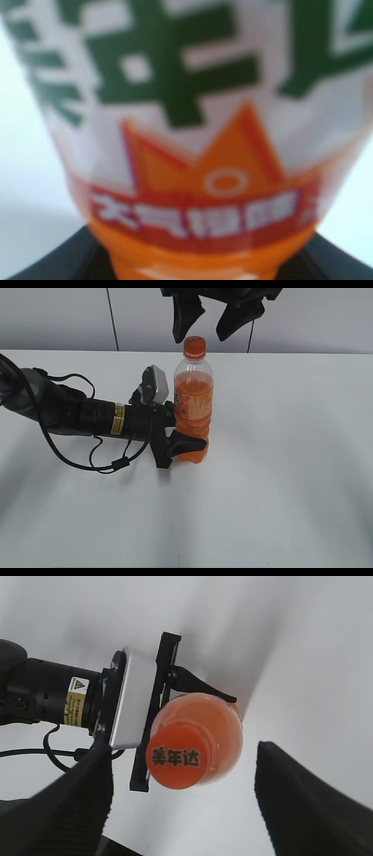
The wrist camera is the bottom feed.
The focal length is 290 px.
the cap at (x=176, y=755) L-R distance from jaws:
0.4 centimetres to the left.
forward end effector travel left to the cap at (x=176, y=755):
0.7 centimetres.
